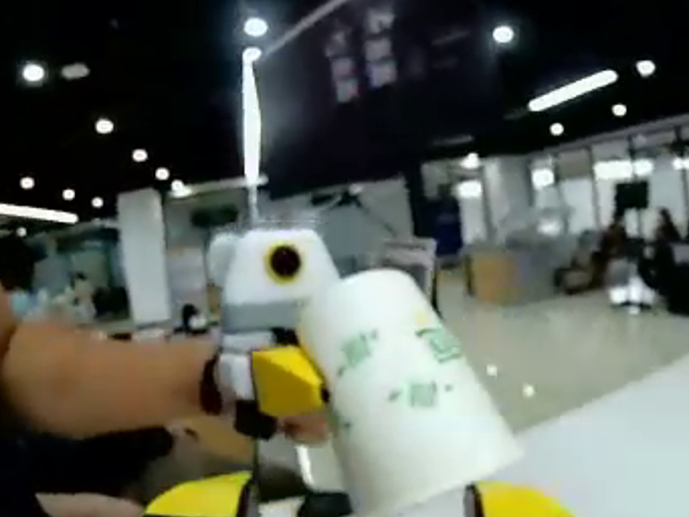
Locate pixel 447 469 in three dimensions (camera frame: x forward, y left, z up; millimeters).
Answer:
(110, -30, -60)

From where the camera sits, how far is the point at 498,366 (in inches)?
136.24

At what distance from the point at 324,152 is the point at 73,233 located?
6.234 metres

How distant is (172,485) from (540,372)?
3094mm

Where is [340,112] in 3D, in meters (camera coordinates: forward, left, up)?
(0.736, 0.008, 0.262)

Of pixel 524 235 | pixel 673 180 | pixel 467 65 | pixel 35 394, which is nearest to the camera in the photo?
pixel 35 394

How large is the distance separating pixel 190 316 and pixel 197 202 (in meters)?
4.220

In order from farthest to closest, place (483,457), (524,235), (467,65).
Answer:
(524,235) → (467,65) → (483,457)

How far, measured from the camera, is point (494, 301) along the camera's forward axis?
17.880ft

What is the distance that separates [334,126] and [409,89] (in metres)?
0.184

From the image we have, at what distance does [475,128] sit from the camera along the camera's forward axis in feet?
1.801

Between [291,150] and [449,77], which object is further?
[291,150]

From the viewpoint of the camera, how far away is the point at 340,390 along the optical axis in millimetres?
138

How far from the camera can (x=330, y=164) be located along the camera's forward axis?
78.6 centimetres

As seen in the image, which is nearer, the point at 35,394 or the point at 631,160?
the point at 35,394

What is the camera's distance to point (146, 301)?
18.543 ft

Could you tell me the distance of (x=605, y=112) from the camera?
14.703ft

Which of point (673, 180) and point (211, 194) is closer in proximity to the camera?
point (673, 180)

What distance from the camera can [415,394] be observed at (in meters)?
0.126

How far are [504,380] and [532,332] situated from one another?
1283 millimetres

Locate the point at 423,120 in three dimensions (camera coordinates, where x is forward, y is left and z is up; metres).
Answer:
(0.609, -0.116, 0.207)

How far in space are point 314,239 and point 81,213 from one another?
653.8cm

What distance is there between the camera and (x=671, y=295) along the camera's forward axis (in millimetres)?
3612
